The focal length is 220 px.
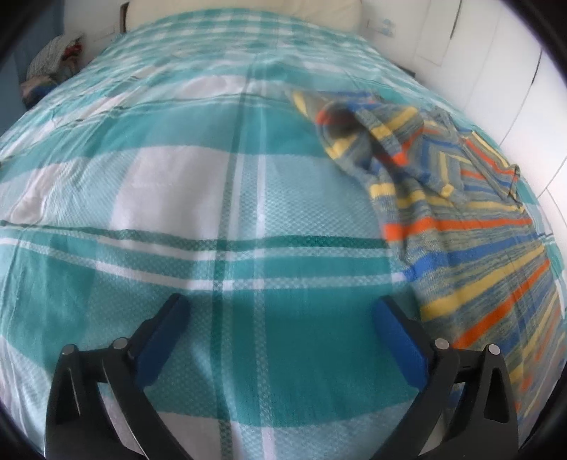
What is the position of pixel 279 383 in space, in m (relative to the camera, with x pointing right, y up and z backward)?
(0.000, -0.065, -0.078)

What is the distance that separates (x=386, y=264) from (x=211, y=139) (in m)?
0.147

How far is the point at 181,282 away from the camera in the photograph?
96 millimetres

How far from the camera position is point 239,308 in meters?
0.094

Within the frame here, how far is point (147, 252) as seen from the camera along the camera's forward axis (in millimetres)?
99

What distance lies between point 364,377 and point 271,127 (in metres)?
0.185

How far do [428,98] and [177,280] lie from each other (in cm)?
59.6

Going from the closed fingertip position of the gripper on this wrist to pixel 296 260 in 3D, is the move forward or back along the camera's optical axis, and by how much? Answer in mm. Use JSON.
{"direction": "back", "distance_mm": 24}

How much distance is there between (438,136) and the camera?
0.218m

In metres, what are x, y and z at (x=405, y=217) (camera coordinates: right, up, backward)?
(0.079, 0.009, -0.121)

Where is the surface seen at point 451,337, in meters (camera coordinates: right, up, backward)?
(0.090, -0.055, -0.078)

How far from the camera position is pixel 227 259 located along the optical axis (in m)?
0.103

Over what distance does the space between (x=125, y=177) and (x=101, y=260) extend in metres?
0.064

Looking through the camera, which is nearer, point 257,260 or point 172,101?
point 257,260

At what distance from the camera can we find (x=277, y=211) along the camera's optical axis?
122mm

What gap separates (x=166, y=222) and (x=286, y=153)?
0.313 feet

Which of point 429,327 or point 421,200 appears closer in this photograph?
point 429,327

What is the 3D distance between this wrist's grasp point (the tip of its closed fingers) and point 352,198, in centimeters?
7.2

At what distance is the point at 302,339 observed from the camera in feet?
0.292

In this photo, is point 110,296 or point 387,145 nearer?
point 110,296

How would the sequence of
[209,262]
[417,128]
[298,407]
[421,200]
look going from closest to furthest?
1. [298,407]
2. [209,262]
3. [421,200]
4. [417,128]

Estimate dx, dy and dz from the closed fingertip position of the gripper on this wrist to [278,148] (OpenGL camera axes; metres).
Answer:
(-0.001, 0.096, -0.023)

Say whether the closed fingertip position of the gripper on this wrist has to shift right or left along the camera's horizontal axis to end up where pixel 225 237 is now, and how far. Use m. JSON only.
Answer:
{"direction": "left", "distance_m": 0.028}

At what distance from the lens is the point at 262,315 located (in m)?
0.094

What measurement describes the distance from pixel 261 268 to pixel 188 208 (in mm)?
55

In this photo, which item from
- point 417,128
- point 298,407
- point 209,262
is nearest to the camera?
point 298,407

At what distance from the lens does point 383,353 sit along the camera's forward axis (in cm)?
8.6
